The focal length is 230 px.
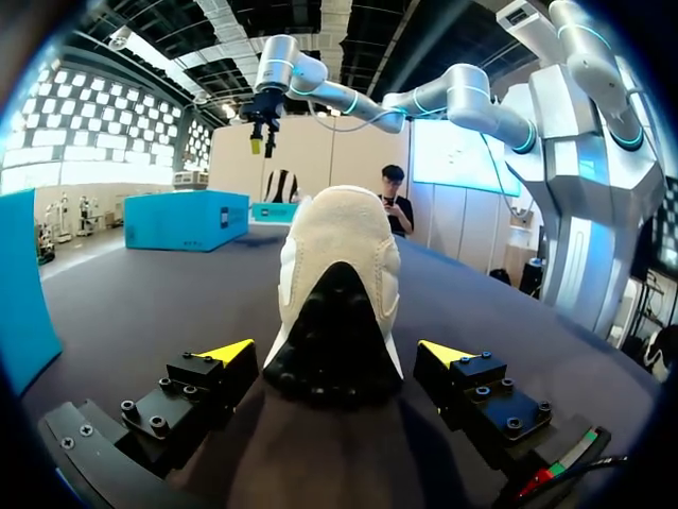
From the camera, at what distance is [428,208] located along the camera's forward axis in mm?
2231

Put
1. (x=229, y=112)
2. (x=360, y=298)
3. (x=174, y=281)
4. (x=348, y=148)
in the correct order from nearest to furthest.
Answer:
(x=360, y=298), (x=174, y=281), (x=348, y=148), (x=229, y=112)

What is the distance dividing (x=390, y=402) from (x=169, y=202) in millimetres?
565

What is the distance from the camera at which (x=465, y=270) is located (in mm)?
471

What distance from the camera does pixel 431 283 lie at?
36.6 centimetres

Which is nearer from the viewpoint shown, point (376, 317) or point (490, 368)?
point (490, 368)

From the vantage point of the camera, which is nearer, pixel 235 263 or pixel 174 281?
pixel 174 281

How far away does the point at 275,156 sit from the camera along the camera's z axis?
7.406 ft

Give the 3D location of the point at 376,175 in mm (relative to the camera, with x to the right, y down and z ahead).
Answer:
(386, -818, 2219)

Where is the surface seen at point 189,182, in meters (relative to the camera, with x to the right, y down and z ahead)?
(-2.776, -1.360, 3.351)

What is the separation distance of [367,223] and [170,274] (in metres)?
0.344

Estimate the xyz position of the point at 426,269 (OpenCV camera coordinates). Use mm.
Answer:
(186, 31, 455)

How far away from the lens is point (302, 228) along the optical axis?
11.4 cm

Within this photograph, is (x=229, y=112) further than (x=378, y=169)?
Yes

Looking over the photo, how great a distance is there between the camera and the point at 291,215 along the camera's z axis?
5.826ft

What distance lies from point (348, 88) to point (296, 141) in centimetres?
177.2

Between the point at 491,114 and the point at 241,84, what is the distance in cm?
602.7

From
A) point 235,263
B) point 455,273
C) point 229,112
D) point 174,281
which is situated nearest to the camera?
point 174,281

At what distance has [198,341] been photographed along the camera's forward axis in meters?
0.153

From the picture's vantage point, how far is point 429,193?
217.7cm

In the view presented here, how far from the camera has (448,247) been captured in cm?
241.2

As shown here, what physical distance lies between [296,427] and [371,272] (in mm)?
95

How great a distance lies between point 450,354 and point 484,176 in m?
2.006
